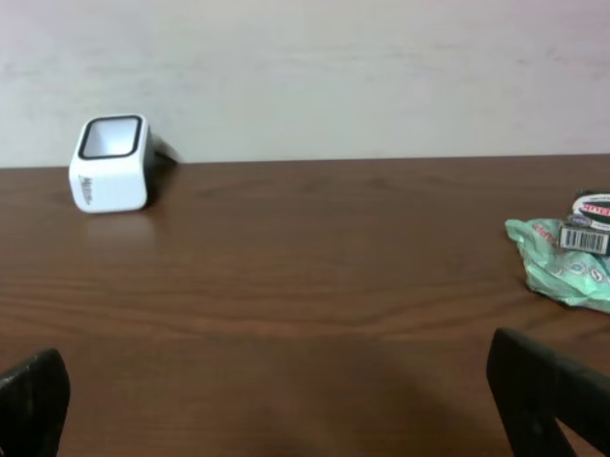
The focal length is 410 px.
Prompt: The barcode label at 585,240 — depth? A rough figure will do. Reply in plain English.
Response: Looks like 331 millimetres.

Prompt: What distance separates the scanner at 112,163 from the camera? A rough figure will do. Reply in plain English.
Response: It's roughly 460 millimetres from the lens.

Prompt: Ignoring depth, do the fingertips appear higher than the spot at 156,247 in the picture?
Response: No.

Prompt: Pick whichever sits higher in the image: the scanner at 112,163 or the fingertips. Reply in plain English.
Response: The scanner at 112,163 is higher in the image.

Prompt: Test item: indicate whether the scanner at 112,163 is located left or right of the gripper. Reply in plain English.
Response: Left, that's it.

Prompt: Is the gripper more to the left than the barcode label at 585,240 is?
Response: Yes

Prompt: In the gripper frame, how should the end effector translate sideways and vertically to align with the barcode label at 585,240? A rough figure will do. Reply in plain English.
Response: It's 256 millimetres right and 76 millimetres down.

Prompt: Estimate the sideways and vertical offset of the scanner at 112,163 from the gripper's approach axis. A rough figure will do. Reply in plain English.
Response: Go 175 millimetres left and 55 millimetres down.

